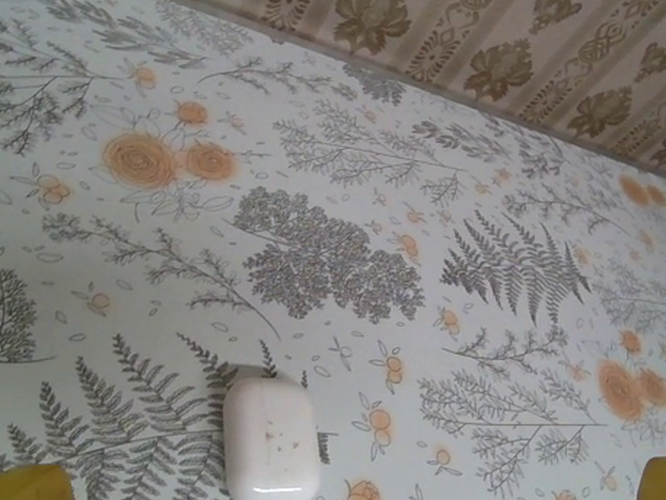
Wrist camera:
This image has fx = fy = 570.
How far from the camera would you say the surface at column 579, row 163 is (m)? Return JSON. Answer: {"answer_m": 0.569}
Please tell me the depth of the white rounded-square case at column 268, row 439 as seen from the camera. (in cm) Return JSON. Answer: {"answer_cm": 25.1}
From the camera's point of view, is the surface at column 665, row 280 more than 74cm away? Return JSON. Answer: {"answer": false}
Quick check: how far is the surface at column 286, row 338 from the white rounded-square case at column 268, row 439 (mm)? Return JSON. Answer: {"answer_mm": 68}
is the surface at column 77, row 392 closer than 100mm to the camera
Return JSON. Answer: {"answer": false}
